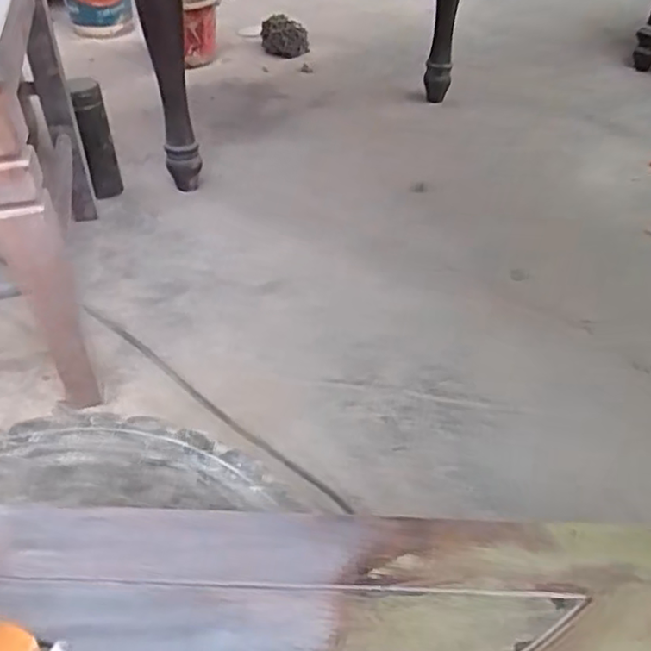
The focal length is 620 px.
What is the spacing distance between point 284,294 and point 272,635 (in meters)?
0.643

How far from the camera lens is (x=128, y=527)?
0.501 meters

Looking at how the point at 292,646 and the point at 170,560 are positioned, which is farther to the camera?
the point at 170,560

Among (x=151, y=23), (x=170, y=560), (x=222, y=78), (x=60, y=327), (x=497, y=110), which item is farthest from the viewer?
(x=222, y=78)

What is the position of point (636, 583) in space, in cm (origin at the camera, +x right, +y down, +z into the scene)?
(22.8, 18.8, 46.8)

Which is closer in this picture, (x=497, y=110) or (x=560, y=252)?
(x=560, y=252)

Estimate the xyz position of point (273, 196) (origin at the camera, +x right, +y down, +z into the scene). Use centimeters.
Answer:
(-10.3, -25.8, 122.9)

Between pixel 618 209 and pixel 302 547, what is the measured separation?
3.101ft

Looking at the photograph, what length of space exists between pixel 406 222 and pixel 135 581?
2.741ft

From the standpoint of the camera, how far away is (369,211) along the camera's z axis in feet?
3.855

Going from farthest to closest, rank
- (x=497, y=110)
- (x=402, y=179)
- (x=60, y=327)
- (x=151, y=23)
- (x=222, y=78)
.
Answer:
1. (x=222, y=78)
2. (x=497, y=110)
3. (x=402, y=179)
4. (x=151, y=23)
5. (x=60, y=327)

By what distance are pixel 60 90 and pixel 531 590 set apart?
3.122 feet

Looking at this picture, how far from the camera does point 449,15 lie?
4.660 ft

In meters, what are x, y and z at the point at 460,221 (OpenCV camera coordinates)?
(0.250, -0.195, 1.146)

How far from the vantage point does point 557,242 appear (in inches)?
42.33

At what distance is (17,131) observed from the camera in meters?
0.589

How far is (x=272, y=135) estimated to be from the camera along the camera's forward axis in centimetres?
141.2

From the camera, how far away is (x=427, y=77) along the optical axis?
1518mm

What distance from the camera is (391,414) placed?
827mm

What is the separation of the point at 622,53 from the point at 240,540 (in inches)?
71.81

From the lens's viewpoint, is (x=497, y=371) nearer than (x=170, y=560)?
No

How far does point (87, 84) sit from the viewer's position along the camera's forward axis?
1.111 meters

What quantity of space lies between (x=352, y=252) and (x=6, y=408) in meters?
0.586
